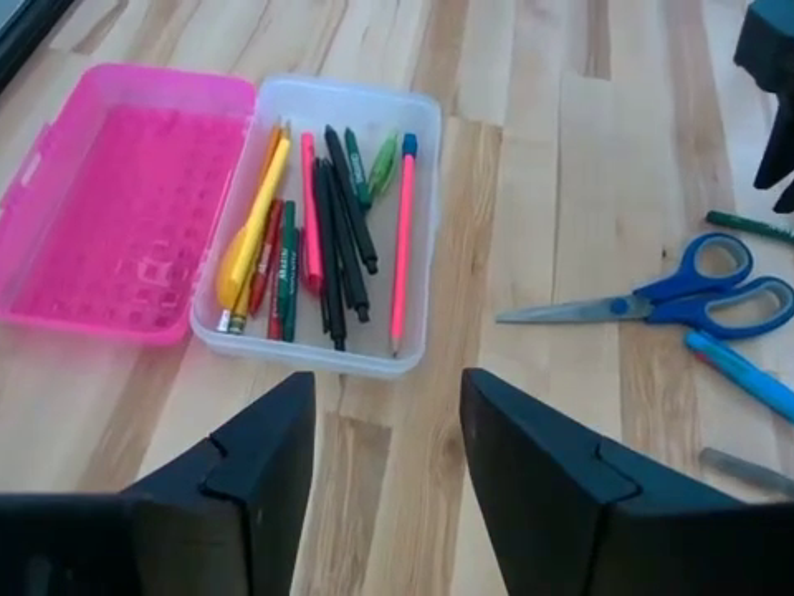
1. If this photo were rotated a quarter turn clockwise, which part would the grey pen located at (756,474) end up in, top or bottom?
bottom
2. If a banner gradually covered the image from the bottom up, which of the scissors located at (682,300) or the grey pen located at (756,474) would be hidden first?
the grey pen
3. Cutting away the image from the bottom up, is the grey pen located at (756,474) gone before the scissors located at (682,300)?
yes
